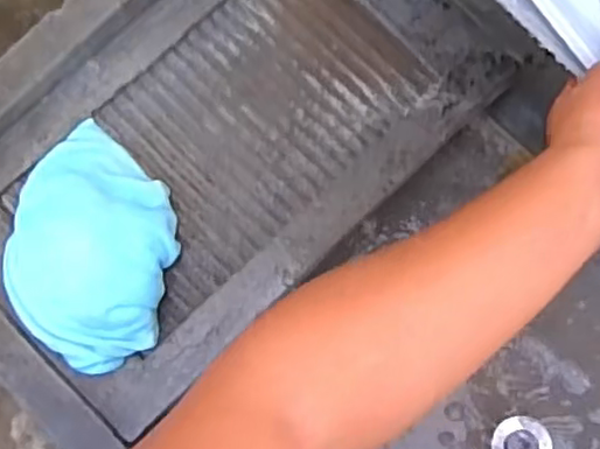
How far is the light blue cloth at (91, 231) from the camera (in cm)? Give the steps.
Opposite edges: (91, 118), (91, 375)
Real size ≈ 20.4 cm
Size in the image = 375 − 118 = 257 px
Focal length ≈ 750 px
Depth = focal length × real size ÷ size in the image = 750 × 20.4 ÷ 257 = 59.5 cm
